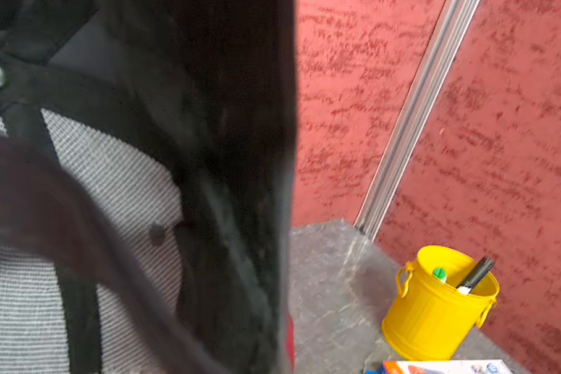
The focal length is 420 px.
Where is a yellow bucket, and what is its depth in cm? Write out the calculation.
Location: (432, 315)
Endpoints: (393, 348), (475, 261)
Size in pixels = sqrt((475 - 393)^2 + (348 - 261)^2) = 120 px
True size ≈ 14.7 cm
Depth = focal length * true size / size in pixels = 420 * 14.7 / 120 = 51.5 cm
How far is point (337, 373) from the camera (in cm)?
49.6
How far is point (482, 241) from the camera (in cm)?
65.9
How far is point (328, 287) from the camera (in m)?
0.624
